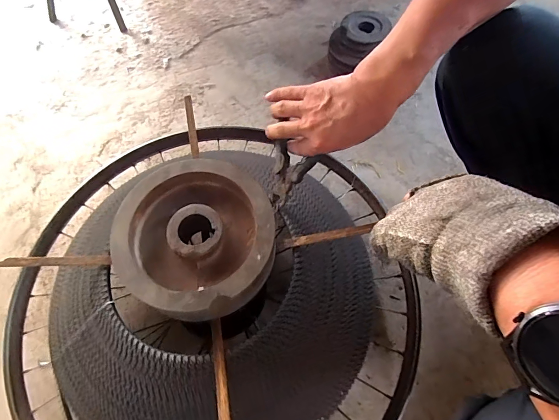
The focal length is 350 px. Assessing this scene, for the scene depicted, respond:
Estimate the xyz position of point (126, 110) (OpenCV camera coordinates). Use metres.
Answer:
(-0.365, -0.237, 0.819)

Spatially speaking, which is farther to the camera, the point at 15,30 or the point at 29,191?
the point at 15,30

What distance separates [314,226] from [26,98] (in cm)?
80.7

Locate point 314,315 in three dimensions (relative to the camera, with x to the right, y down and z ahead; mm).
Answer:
(45, 136, 461)

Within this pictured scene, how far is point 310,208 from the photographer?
548mm

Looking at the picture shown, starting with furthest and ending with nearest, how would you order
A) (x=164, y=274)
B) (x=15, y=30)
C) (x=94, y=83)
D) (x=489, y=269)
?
(x=15, y=30) > (x=94, y=83) > (x=164, y=274) > (x=489, y=269)

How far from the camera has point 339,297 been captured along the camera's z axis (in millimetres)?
495

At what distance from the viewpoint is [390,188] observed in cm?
72.7

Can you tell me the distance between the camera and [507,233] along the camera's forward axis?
0.639 feet

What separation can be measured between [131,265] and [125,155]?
0.344 metres

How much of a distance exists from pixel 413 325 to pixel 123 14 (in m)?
1.102

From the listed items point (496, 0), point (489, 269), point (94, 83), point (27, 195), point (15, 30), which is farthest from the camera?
point (15, 30)

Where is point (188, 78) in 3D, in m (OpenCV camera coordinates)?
(-0.229, -0.332, 0.867)

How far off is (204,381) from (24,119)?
0.791 metres

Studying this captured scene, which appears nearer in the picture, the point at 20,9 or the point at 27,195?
the point at 27,195

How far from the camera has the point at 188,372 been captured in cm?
40.1

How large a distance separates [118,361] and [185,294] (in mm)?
137

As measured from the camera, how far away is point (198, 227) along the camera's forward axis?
426mm

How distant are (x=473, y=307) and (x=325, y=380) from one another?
12.52 inches

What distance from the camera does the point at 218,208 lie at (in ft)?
1.517

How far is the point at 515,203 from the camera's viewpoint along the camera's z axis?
0.216m

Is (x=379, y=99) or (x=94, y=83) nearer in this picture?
(x=379, y=99)

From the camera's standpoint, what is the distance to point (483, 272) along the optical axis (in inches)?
7.75
